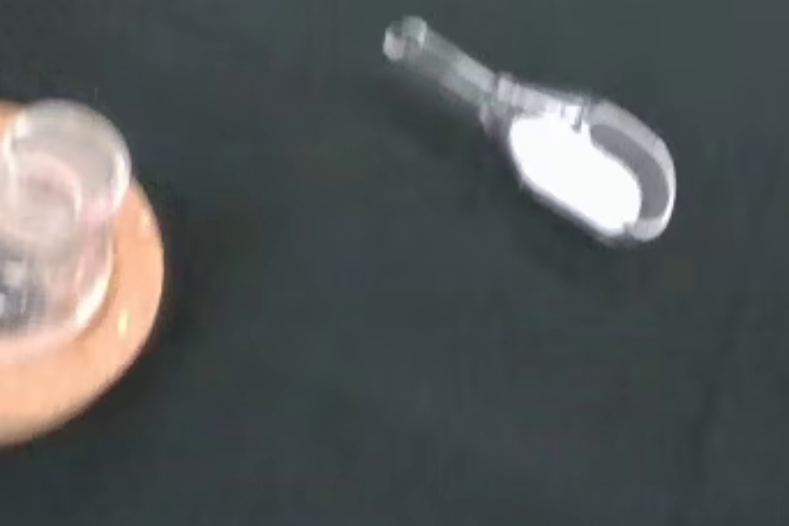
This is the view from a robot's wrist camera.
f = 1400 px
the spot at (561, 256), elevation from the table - 0.0 in
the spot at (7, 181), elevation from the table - 3.2 in
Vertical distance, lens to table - 14.4 in
